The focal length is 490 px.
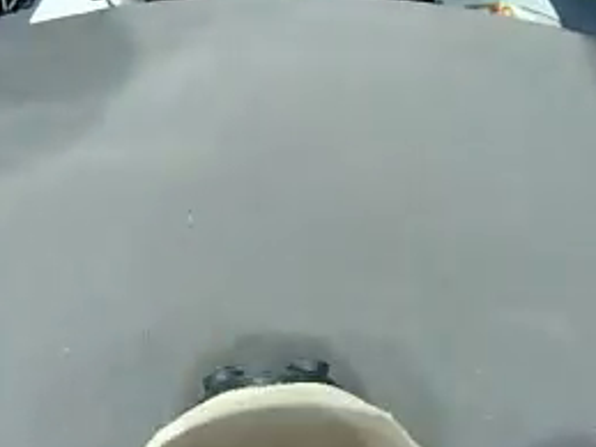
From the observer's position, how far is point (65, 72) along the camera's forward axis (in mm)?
259

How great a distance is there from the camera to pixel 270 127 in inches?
9.13

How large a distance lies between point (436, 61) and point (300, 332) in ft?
0.573

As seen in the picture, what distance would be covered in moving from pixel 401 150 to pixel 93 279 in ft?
0.489

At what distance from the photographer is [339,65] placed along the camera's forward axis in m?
0.255

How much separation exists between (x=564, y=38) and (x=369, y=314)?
0.822 feet

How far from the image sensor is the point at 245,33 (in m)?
0.270

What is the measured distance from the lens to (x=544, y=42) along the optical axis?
280 mm

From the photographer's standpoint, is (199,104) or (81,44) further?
(81,44)

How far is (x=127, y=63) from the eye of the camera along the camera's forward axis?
259 millimetres

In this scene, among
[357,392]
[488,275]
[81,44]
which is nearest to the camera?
[357,392]

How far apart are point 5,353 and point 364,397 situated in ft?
0.495

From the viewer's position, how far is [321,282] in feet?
0.630

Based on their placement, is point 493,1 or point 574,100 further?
point 493,1

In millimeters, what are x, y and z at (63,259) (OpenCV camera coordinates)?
(-103, 11, 198)

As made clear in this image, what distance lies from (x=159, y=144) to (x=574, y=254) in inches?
7.92

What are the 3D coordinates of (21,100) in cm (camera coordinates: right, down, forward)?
(-16.1, -8.0, 25.0)

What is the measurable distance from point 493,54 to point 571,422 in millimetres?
212

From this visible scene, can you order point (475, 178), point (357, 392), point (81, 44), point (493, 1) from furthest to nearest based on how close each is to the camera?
point (493, 1), point (81, 44), point (475, 178), point (357, 392)

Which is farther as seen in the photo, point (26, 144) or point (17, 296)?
point (26, 144)

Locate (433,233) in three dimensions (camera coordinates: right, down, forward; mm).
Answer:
(58, 3, 204)

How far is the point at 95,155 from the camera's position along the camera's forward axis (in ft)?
0.740

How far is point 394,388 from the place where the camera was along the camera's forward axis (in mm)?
170
